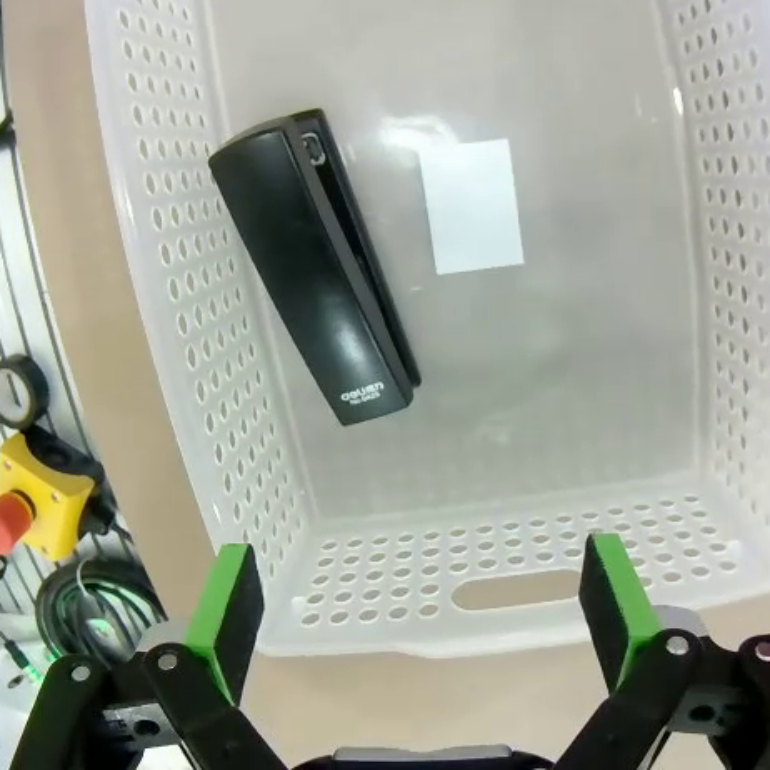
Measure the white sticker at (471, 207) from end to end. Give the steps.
Physical size ≈ 5.0 cm
Edge pixels: (463, 144), (479, 268)
Apparent size = √((479 − 463)² + (268 − 144)²) = 125 px
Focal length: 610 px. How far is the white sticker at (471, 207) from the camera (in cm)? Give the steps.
Depth = focal length × physical size / apparent size = 610 × 5.0 / 125 = 24.4 cm
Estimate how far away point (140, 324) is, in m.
0.259
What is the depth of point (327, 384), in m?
0.216
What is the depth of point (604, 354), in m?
0.247
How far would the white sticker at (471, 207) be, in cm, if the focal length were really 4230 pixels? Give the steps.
Depth = focal length × physical size / apparent size = 4230 × 5.0 / 125 = 169.2 cm
